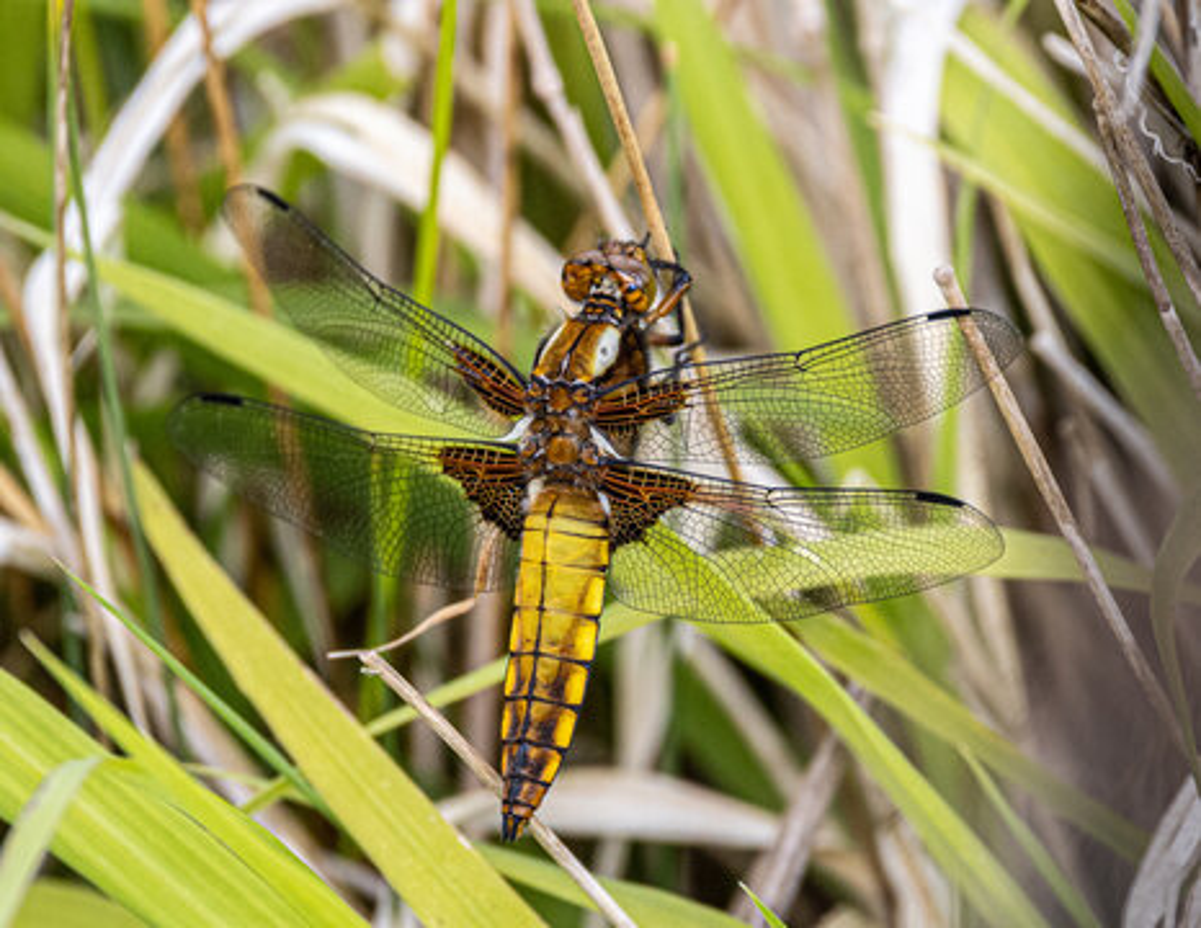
Q: Estimate the camera's range to the dragonfly at (594,465). Answer in cm. Just the number.
A: 13.6
Q: Determine the physical width of the dragonfly at (594,465). Answer in cm. Just the number.
A: 6.5
